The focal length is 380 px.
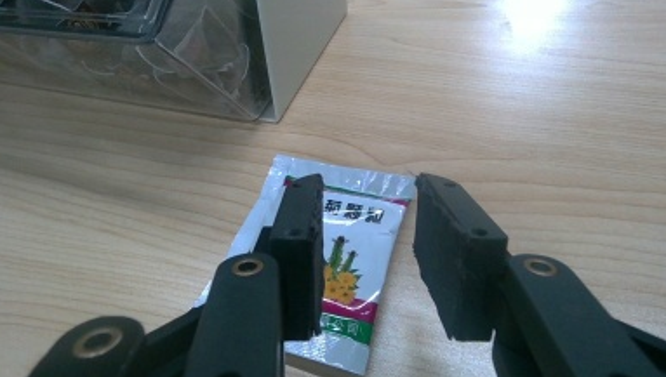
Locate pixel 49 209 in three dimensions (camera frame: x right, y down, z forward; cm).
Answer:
(-14.7, 1.1, 19.6)

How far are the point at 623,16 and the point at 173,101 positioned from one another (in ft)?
0.923

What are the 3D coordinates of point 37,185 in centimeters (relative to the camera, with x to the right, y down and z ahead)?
(-16.3, -0.2, 20.9)

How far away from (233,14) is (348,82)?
8.0 centimetres

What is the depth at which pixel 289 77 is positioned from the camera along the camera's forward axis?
0.215 metres

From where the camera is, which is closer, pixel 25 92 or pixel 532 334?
pixel 532 334

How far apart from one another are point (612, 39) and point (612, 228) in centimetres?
13.9

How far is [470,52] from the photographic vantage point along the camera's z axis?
0.231 metres

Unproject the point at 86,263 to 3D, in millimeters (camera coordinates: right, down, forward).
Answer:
(-112, 34, 172)

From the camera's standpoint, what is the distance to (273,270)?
71 mm

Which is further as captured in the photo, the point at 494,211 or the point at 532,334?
the point at 494,211

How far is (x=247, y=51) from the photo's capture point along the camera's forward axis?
0.186 meters

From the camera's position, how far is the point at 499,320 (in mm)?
71

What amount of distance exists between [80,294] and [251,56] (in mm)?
133

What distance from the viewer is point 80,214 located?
0.191 m

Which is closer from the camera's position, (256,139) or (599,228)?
(599,228)

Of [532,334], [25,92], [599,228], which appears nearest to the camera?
[532,334]

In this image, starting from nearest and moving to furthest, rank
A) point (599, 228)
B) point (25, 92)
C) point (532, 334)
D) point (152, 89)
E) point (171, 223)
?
1. point (532, 334)
2. point (599, 228)
3. point (171, 223)
4. point (152, 89)
5. point (25, 92)

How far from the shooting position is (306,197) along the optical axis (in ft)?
0.304

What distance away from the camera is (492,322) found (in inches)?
2.93

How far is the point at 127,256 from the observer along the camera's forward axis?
0.563 feet

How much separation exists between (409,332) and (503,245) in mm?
77

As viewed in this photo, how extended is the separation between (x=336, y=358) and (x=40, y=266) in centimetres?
14.5
